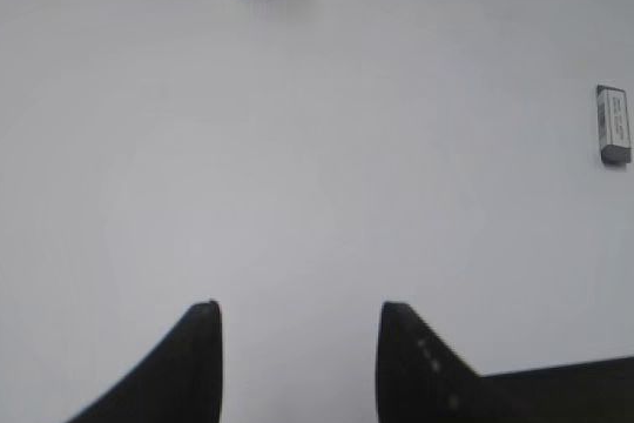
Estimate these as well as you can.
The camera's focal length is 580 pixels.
I need the approach-axis distance from the fingertips to the grey-ended white eraser. Use a full sentence.

The forward offset of the grey-ended white eraser from the gripper's fingertips along the gripper's axis is 289 mm.

My fingers vs the grey-ended white eraser: how far apart, left to right? Use a full sentence.

Centering the tool tip on the grey-ended white eraser calls for a sideways translation of 214 mm right.

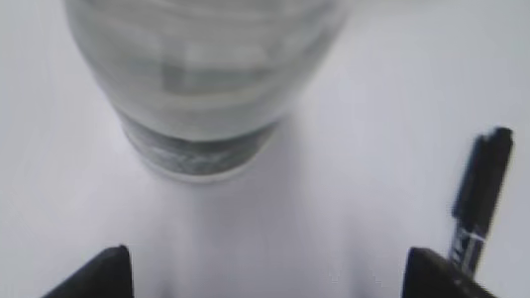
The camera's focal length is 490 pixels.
I need the approach-axis distance from the fingertips to the pen at pixel (475, 208). Use a full sentence.

The forward offset of the pen at pixel (475, 208) from the gripper's fingertips along the gripper's axis is 69 mm.

My fingers vs the pen at pixel (475, 208): how far apart, left to right? Use a full sentence.

Centering the tool tip on the pen at pixel (475, 208) calls for a sideways translation of 82 mm right.

